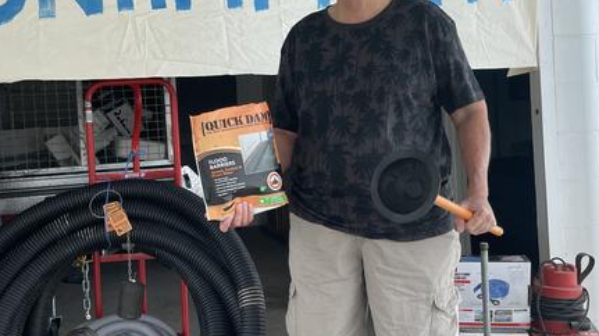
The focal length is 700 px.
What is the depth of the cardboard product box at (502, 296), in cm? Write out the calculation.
Opposite edges: (455, 282), (531, 282)
Actual span ≈ 29.1 cm
Span in the image = 531 − 455 = 76 px
Depth = focal length × actual span / span in the image = 700 × 29.1 / 76 = 268.0 cm
